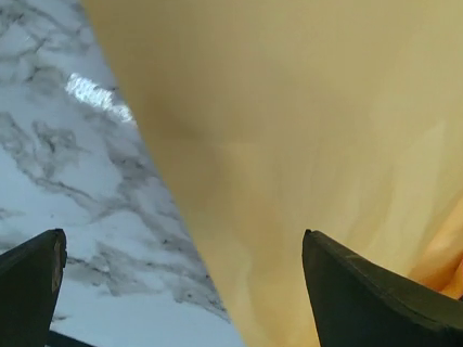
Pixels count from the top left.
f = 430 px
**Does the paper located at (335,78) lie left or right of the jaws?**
right

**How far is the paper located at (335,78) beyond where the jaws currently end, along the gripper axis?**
12.1 centimetres

